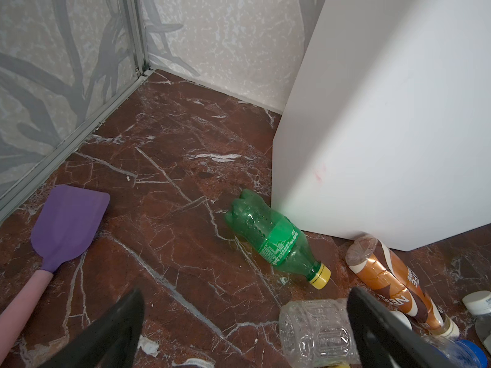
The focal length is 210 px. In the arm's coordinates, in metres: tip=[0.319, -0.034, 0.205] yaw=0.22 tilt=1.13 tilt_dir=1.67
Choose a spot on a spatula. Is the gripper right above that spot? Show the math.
Spatula: pixel (68, 221)
Where the gripper would land: (204, 332)
Gap right in the image ≈ -0.185 m
Gap up in the image ≈ 0.108 m
Image right, in the arm's axes = (cos(yaw), sin(yaw)) = (cos(0.22), sin(0.22)) = (0.976, 0.218)
Image up, in the arm's axes = (-sin(yaw), cos(yaw)) = (-0.218, 0.976)
Move = gap right × image right + gap up × image up = -0.185 × (0.976, 0.218) + 0.108 × (-0.218, 0.976) = (-0.204, 0.065) m
Goal = tip + move = (0.319, -0.034) + (-0.204, 0.065) = (0.115, 0.031) m
Distance to move = √((-0.204)² + 0.065²) = 0.214 m
Lined up (within 0.02 m)? 0.214 ≥ 0.02, so no
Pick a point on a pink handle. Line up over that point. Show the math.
Pink handle: pixel (17, 315)
Where the gripper would land: (204, 332)
Gap right in the image ≈ -0.187 m
Gap up in the image ≈ 0.012 m
Image right, in the arm's axes = (cos(yaw), sin(yaw)) = (cos(0.22), sin(0.22)) = (0.976, 0.218)
Image up, in the arm's axes = (-sin(yaw), cos(yaw)) = (-0.218, 0.976)
Move = gap right × image right + gap up × image up = -0.187 × (0.976, 0.218) + 0.012 × (-0.218, 0.976) = (-0.185, -0.029) m
Goal = tip + move = (0.319, -0.034) + (-0.185, -0.029) = (0.134, -0.063) m
Distance to move = √((-0.185)² + (-0.029)²) = 0.187 m
Lined up before moving (within 0.02 m)? 0.187 ≥ 0.02, so no
